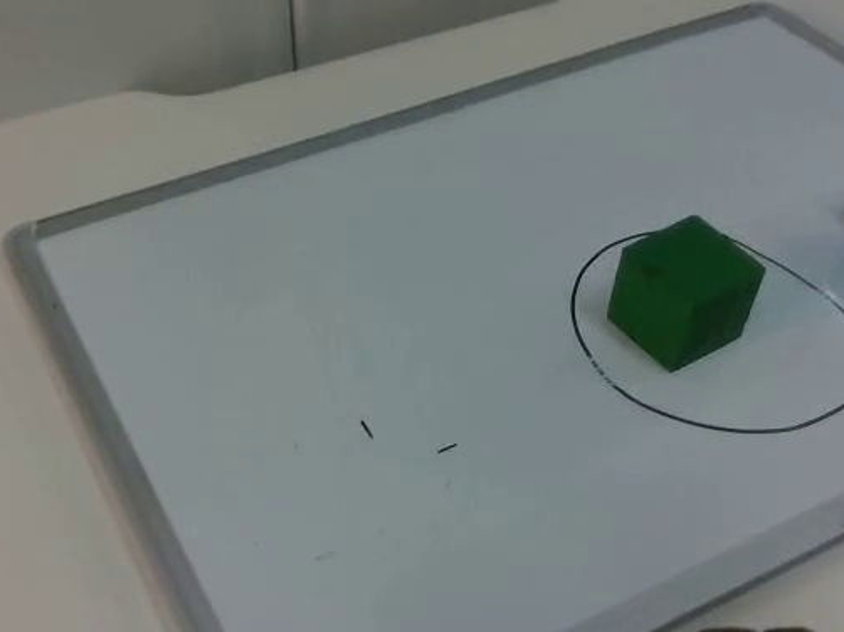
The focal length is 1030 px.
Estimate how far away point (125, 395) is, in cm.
52.7
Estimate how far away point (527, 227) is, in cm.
61.0
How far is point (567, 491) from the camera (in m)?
0.48
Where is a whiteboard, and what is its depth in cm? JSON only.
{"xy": [385, 587], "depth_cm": 44.7}
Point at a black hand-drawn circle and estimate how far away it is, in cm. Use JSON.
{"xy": [643, 404], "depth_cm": 51.4}
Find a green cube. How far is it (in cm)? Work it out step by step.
Position in the image: (685, 293)
Edges: (639, 344), (728, 238)
Size in the image = sqrt((728 - 639)^2 + (344 - 238)^2) = 138 px
Real size ≈ 6.6 cm
Distance = focal length * real size / size in the image = 1030 * 6.6 / 138 = 49.3 cm
